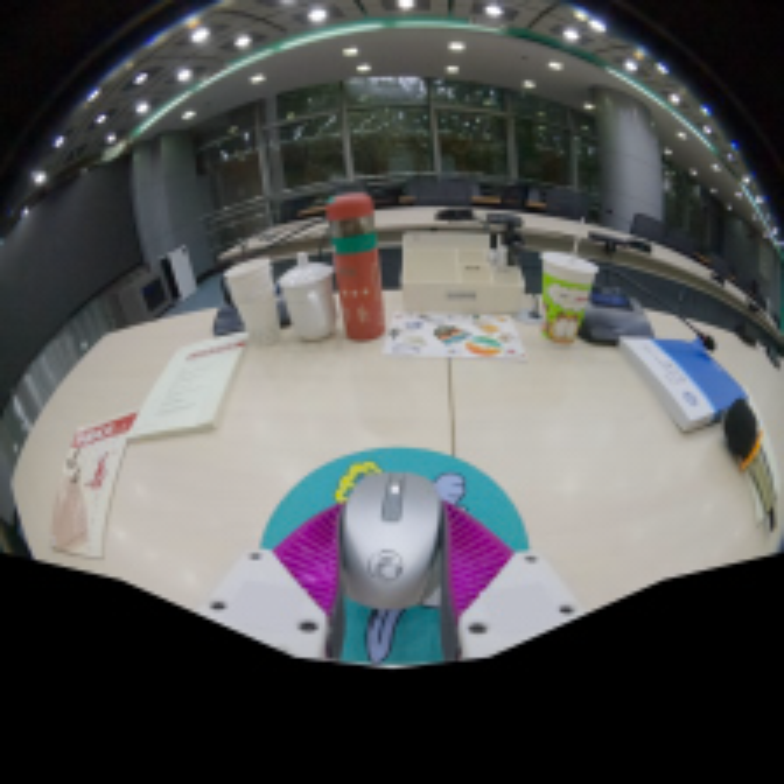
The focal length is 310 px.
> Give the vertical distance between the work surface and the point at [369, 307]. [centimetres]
5.3 cm.
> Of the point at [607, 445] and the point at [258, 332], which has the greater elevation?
The point at [258, 332].
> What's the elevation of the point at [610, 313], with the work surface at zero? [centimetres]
3.8 cm.
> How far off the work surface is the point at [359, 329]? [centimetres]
1.9 cm.
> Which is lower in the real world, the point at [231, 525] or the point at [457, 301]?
The point at [231, 525].
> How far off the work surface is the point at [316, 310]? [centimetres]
5.7 cm.
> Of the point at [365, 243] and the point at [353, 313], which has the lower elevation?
The point at [353, 313].
